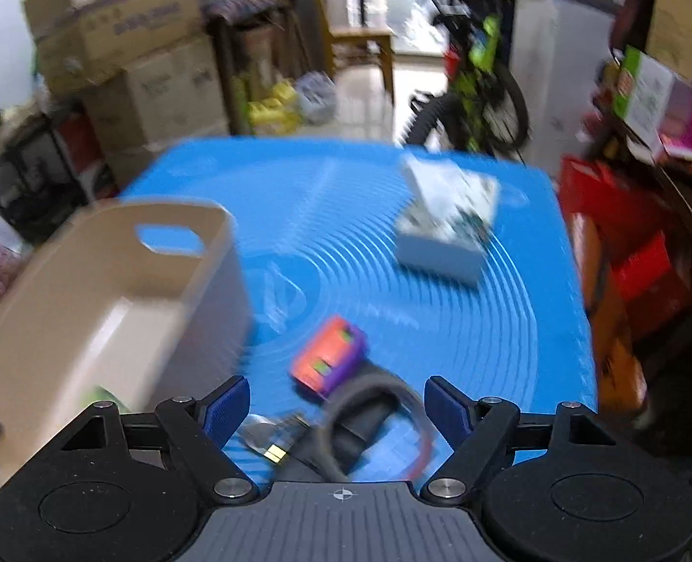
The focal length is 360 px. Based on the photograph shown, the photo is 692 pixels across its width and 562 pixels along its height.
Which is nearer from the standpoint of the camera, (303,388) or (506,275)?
(303,388)

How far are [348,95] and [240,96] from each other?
106.3 cm

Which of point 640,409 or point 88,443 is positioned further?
point 640,409

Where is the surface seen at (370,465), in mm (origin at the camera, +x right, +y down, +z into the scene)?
(19, 136, 245)

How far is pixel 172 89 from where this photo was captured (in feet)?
2.951

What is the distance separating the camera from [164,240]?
443 mm

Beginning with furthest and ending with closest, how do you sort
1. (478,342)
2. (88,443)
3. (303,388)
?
1. (478,342)
2. (303,388)
3. (88,443)

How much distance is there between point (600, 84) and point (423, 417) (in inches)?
49.72

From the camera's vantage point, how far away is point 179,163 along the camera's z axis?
23.27 inches

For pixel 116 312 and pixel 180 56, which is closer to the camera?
pixel 116 312

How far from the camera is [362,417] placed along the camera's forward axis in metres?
0.252

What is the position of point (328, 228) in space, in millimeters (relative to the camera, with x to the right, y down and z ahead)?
(-21, -63, 432)

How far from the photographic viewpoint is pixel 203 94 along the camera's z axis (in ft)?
3.420

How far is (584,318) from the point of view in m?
0.318

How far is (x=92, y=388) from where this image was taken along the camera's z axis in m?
0.289

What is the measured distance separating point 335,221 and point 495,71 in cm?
108.8

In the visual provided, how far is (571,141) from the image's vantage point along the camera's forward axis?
1.136 metres

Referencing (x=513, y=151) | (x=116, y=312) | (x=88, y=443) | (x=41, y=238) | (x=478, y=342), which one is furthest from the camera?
(x=513, y=151)

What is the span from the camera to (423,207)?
0.360 metres

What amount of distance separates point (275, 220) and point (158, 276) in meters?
0.165

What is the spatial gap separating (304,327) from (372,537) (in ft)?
0.969

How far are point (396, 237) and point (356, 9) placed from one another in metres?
3.026

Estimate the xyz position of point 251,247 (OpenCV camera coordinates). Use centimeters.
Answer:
(-11.1, -4.0, 41.9)
